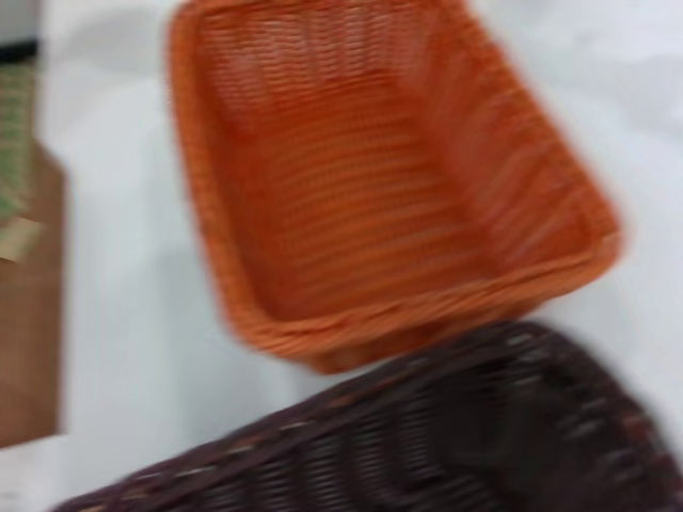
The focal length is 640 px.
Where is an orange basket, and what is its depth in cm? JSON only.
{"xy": [390, 197], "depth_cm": 44.0}
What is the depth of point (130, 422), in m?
0.35
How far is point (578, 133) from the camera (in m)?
0.49
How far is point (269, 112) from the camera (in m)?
0.49
